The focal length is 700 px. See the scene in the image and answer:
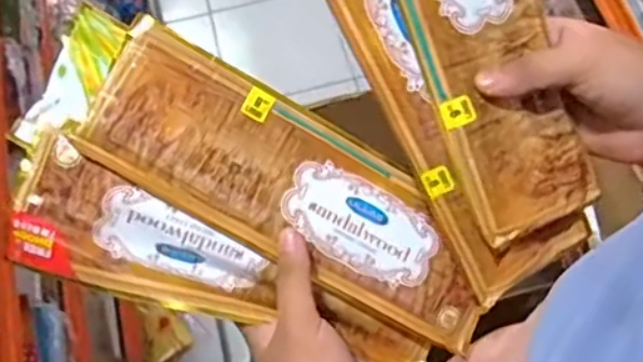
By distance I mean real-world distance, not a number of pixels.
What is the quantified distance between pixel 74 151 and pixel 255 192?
102mm

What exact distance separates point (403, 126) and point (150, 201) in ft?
0.489

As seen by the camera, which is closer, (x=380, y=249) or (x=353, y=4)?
(x=353, y=4)

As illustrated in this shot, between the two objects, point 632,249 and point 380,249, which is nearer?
point 632,249

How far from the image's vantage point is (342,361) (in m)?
0.385

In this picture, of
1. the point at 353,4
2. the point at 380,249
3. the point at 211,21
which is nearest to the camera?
the point at 353,4

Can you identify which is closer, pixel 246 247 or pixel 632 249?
pixel 632 249

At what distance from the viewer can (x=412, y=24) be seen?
1.253ft

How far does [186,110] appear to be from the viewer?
0.404m

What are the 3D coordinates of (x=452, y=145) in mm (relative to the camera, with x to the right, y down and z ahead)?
(73, -20, 390)

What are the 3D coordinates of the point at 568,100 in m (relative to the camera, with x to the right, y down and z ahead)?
(0.139, -0.045, 0.391)

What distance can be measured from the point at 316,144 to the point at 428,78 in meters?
0.080

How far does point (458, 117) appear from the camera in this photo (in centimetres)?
38.9

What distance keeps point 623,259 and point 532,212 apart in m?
0.126

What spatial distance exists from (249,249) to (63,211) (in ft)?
0.345

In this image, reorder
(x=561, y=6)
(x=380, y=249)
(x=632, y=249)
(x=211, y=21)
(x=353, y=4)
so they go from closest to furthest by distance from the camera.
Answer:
(x=632, y=249) → (x=353, y=4) → (x=380, y=249) → (x=561, y=6) → (x=211, y=21)

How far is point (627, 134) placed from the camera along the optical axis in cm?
38.7

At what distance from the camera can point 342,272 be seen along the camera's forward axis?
41.4 centimetres

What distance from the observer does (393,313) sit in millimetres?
423

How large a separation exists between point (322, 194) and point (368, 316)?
81mm

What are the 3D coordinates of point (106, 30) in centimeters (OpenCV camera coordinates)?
(-12.1, -8.5, 40.1)

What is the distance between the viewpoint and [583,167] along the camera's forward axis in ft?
1.337

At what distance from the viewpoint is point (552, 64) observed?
372 mm
